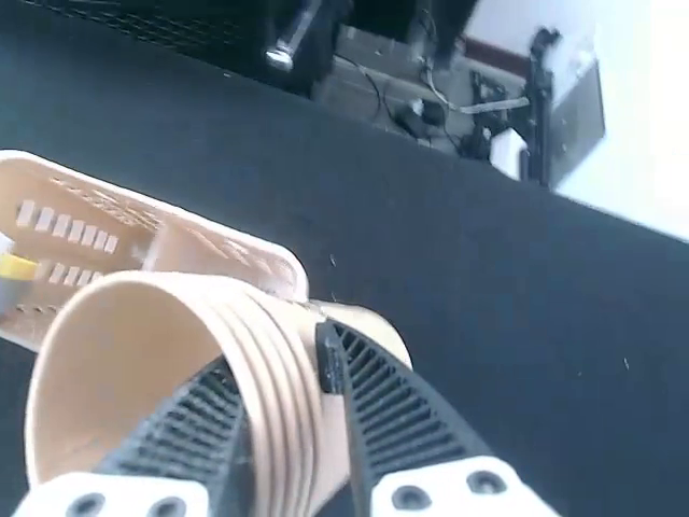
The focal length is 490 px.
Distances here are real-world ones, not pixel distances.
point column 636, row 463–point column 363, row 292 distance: 240 millimetres.
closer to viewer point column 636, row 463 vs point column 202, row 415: Point column 202, row 415.
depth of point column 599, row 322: 415 millimetres.
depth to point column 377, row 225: 418 millimetres.
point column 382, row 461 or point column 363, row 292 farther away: Point column 363, row 292.
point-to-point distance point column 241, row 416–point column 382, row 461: 29 millimetres.
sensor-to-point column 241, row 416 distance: 95 millimetres.
